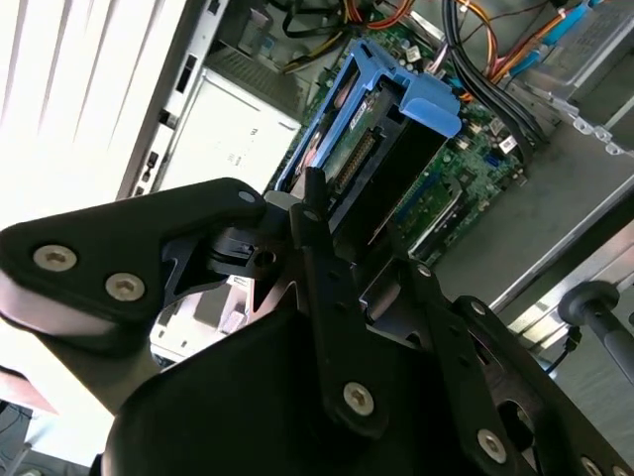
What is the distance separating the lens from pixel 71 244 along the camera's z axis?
71mm

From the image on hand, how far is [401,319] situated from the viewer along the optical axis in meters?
0.111

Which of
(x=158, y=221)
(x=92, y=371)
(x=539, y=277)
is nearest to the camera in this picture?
(x=92, y=371)

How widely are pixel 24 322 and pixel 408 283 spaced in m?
0.092

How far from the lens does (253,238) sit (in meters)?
0.107

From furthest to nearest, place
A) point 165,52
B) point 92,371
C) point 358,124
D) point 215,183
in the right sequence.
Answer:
1. point 165,52
2. point 358,124
3. point 215,183
4. point 92,371

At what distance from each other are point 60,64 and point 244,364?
1.602 ft

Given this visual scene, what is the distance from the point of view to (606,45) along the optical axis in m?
0.270

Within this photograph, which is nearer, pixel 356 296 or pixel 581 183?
pixel 356 296

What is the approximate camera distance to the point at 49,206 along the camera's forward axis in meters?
0.517

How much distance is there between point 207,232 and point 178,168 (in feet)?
0.770

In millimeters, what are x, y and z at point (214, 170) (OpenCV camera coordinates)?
(-81, -52, 311)

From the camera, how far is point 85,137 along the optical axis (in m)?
0.465

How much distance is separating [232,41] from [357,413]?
264 millimetres

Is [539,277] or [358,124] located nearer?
[358,124]

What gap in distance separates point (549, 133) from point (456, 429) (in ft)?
1.507

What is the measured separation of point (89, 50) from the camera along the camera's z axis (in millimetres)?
414

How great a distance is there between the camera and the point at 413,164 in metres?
0.129

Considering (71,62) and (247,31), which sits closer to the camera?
(247,31)

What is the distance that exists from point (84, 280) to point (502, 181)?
46.5cm

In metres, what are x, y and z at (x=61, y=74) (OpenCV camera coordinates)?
(-0.281, -0.177, 0.428)

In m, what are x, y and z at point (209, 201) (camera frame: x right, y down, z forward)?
(-0.027, -0.009, 0.101)

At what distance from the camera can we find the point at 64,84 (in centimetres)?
43.3
